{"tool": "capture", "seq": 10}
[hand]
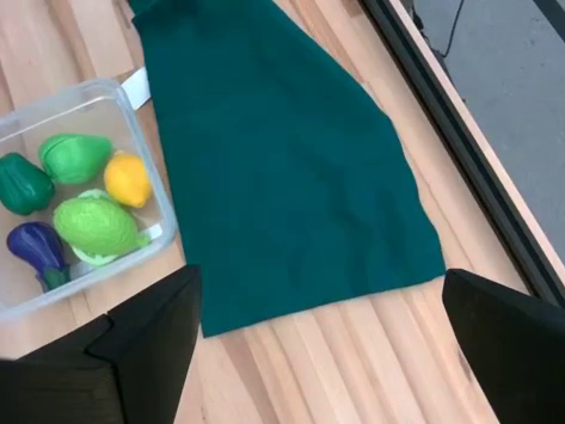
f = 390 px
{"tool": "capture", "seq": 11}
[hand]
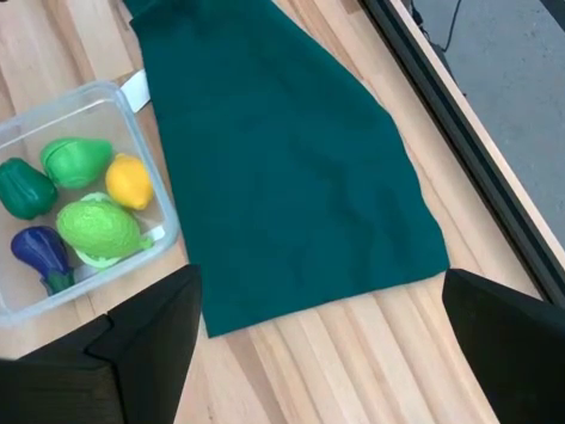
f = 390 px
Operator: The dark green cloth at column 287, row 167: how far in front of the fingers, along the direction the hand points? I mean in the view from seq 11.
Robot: approximately 0.28 metres
